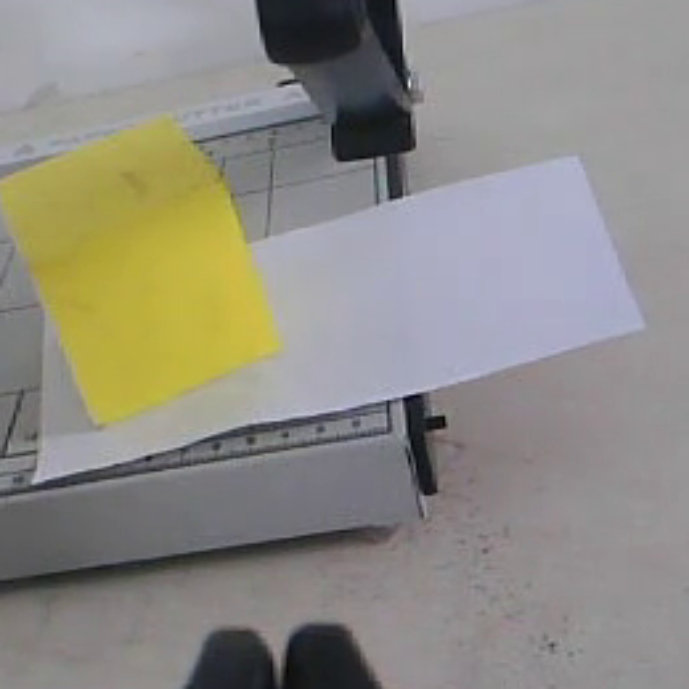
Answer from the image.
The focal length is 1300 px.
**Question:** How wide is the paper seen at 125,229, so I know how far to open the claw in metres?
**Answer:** Approximately 0.060 m

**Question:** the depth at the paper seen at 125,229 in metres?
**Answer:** Approximately 0.361 m

